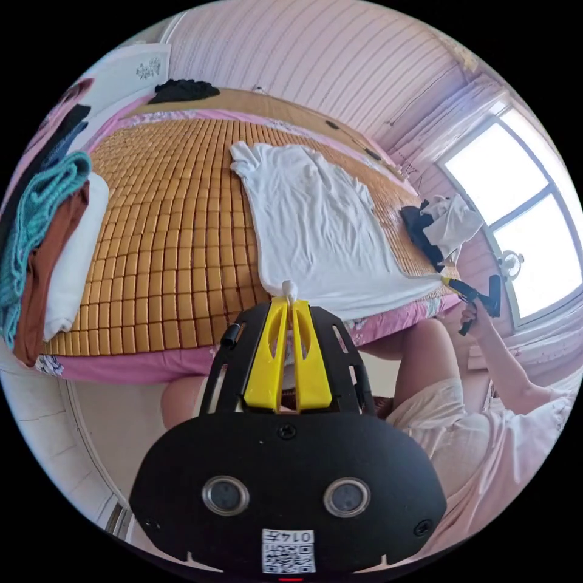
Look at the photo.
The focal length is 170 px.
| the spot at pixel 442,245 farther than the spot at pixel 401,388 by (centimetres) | 17 |
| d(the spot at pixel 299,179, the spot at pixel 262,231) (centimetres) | 25 |
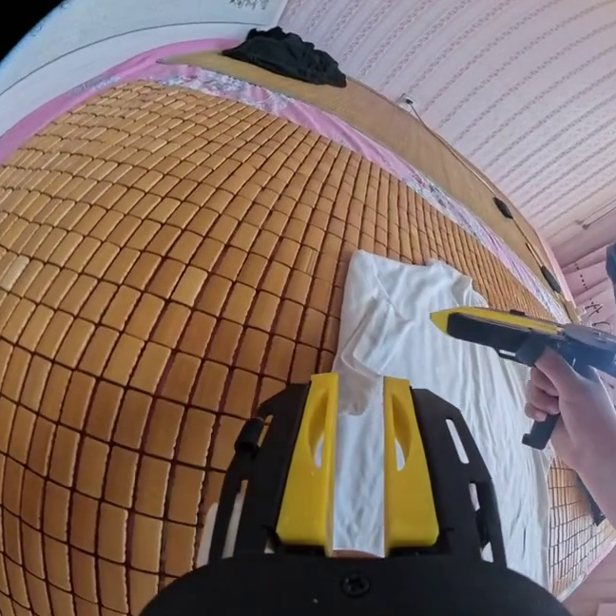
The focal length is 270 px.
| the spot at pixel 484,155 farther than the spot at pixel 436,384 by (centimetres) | 99 |
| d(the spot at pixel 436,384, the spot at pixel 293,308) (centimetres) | 19 |
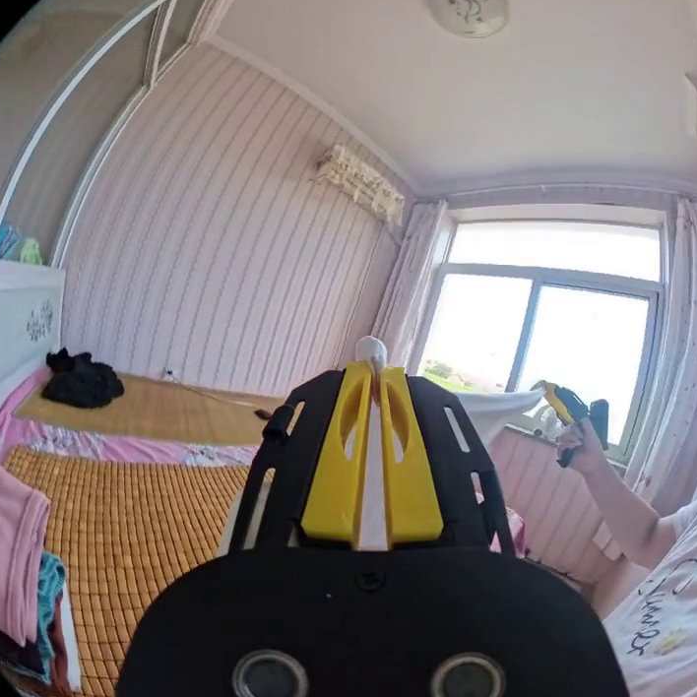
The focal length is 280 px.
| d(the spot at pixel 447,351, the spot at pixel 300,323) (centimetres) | 144 |
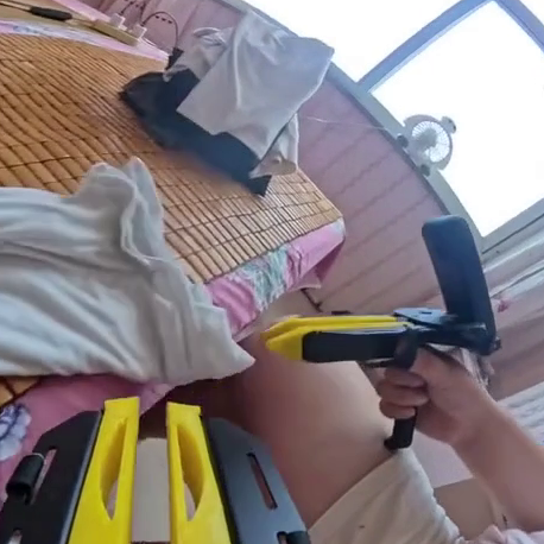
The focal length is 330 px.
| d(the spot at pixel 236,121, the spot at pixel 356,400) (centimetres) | 49 |
